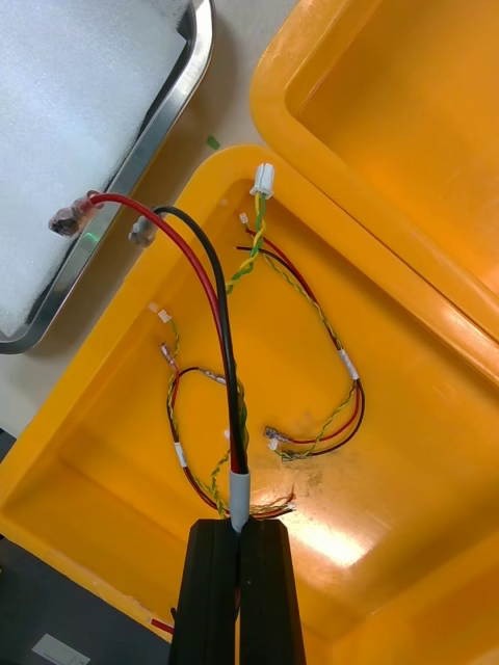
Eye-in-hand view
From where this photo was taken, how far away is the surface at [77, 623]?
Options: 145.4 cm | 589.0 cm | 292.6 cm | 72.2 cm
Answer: 145.4 cm
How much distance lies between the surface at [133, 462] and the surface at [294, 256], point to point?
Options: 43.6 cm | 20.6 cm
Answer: 20.6 cm
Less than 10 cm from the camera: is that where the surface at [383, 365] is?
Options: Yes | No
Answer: No
